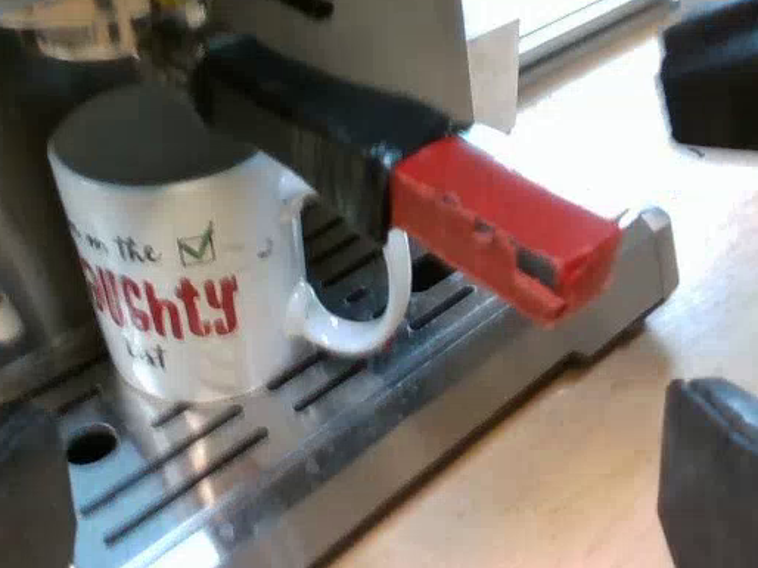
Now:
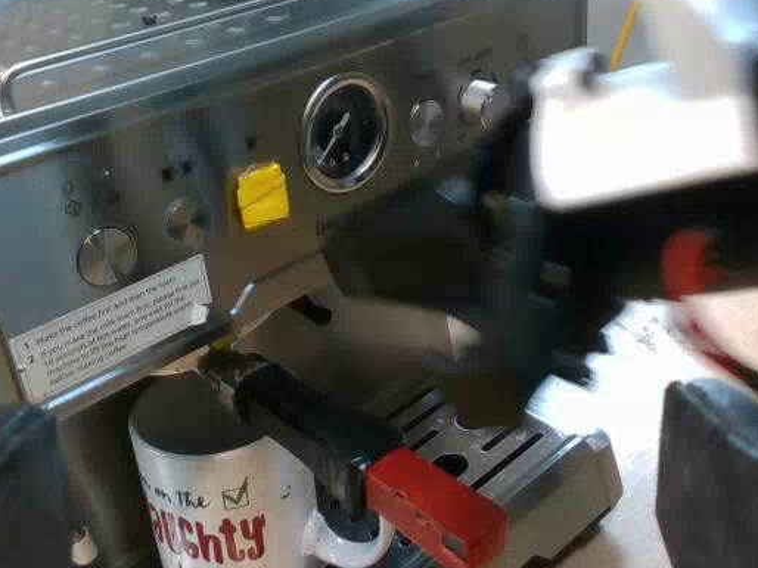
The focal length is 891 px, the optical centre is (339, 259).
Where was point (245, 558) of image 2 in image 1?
[211, 333]
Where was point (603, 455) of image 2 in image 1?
[662, 235]
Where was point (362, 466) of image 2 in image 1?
[387, 161]
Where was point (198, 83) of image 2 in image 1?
out of view
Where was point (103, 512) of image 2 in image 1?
[27, 276]
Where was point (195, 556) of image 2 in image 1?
[145, 329]
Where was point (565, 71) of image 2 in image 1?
out of view
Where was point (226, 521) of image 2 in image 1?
[185, 282]
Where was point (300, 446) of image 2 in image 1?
[287, 144]
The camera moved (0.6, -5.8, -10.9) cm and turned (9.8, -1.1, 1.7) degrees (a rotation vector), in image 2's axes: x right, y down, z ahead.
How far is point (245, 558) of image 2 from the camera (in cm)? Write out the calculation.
In image 1: (211, 333)
Lens distortion: small
Without the rotation = (211, 333) rotated by (-9.8, 1.1, -1.7) degrees = (230, 493)
Shift in y = 493 − 558 = -65 px
Pixels from centre = 493 − 259 = 234 px
Depth = (focal length × move down − pixels from centre × move ahead) / shift = (891 × (-5.8) − 234 × (-10.9)) / (-65) = (-5167.8 − (-2550.6)) / (-65) = -2617.2 / (-65) = 40.3 cm
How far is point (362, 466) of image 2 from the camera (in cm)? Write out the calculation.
In image 1: (387, 161)
Lens distortion: small
Without the rotation = (387, 161) rotated by (-9.8, 1.1, -1.7) degrees = (403, 312)
Shift in y = 312 − 466 = -154 px
Pixels from centre = 312 − 259 = 53 px
Depth = (focal length × move down − pixels from centre × move ahead) / shift = (891 × (-5.8) − 53 × (-10.9)) / (-154) = (-5167.8 − (-577.7)) / (-154) = -4590.1 / (-154) = 29.8 cm
